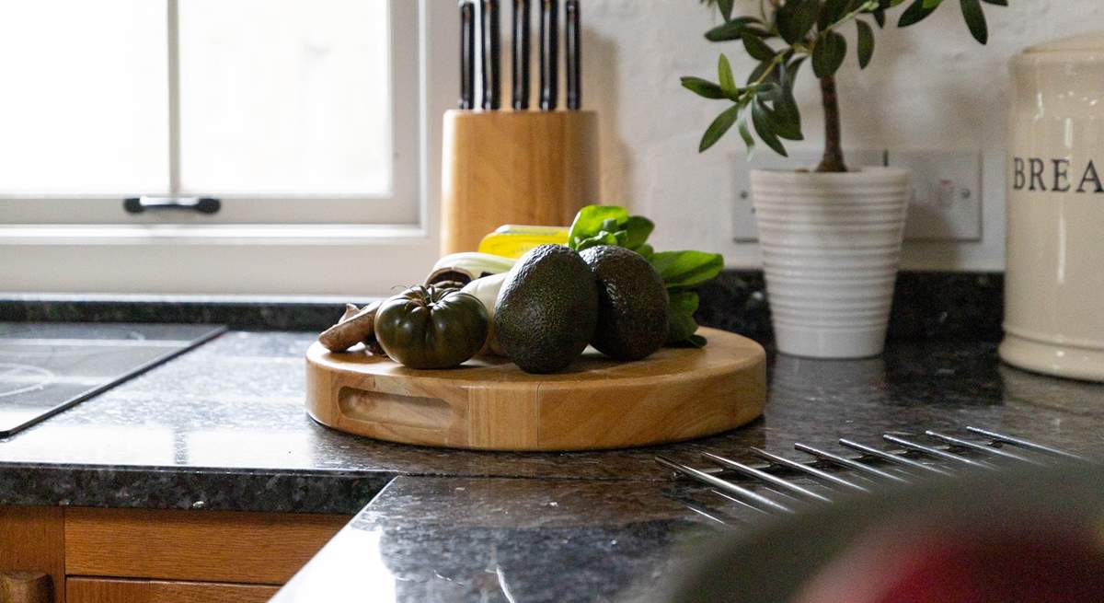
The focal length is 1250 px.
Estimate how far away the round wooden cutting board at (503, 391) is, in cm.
103.7
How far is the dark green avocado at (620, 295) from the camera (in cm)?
108.4
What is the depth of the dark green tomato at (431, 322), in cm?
106.1
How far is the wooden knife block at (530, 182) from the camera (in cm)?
147.4
